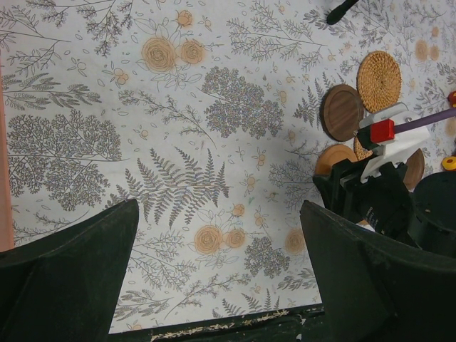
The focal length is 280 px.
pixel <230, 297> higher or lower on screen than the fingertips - Lower
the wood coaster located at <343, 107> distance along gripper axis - 28.2 centimetres
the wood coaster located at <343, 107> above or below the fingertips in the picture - Above
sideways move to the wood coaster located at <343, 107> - Right 19.1 centimetres
